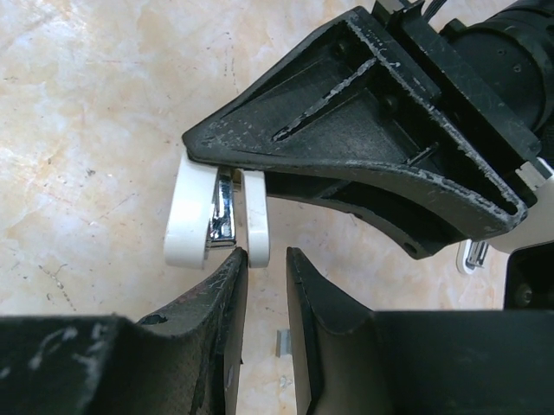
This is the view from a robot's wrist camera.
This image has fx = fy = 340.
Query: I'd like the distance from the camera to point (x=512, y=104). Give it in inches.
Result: about 5.4 in
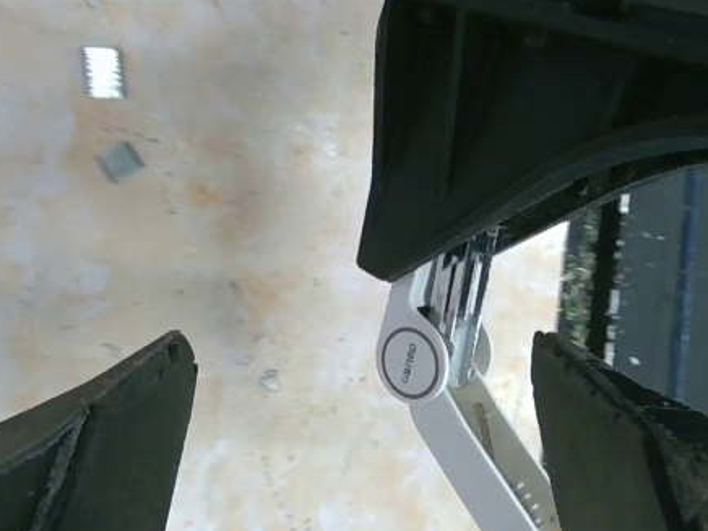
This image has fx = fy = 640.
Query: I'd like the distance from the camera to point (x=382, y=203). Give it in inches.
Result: about 7.0 in
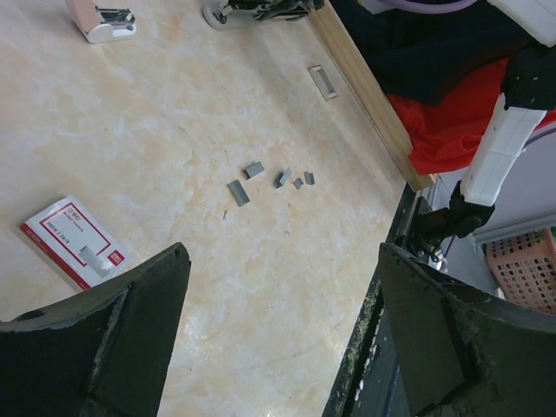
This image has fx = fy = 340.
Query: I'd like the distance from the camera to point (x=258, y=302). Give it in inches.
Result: about 14.3 in
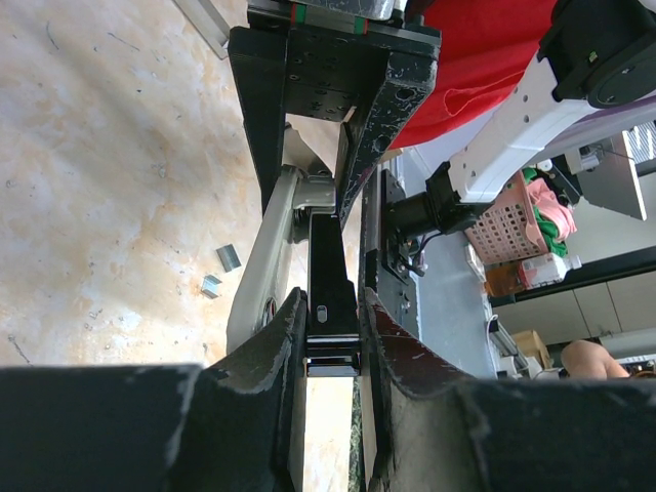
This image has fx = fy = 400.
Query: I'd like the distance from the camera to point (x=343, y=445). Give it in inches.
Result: about 14.4 in
